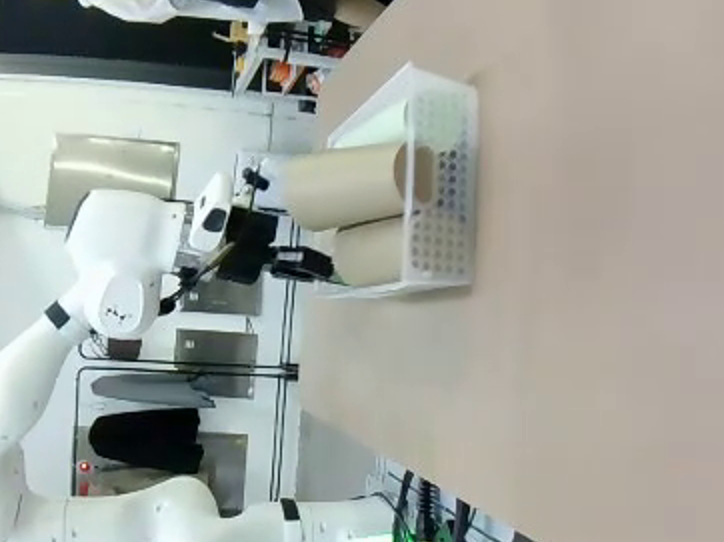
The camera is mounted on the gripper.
### How much distance separates the camera from the basket seen at (421, 189) in centimetres? A rough figure will do. Say it as you would aloud.
Sixty-five centimetres

### How far does the camera sit from point (497, 371) in centimetres? A rough figure will do. Say it as you would aloud.
Sixty-one centimetres

### Along the viewing direction, how far away is point (9, 67) in centimetres? A rough figure will do. Say it as you would aloud.
Four hundred nine centimetres

### How far off is point (85, 31) from whoever took this picture in centimetres? A rough figure will do. Say it as you would aloud.
Four hundred twenty-three centimetres

### Give me the depth of point (417, 225). Give it in centimetres. A rough figure will do. Say it as you would aloud.
Sixty-five centimetres

### Ranking point (71, 203) and point (515, 381) by distance from the camera, which comes out farther?
Point (71, 203)

### How far off is point (701, 459) from whoever took this picture in centimetres? A rough figure will do. Say it as you would aloud.
Thirty-seven centimetres

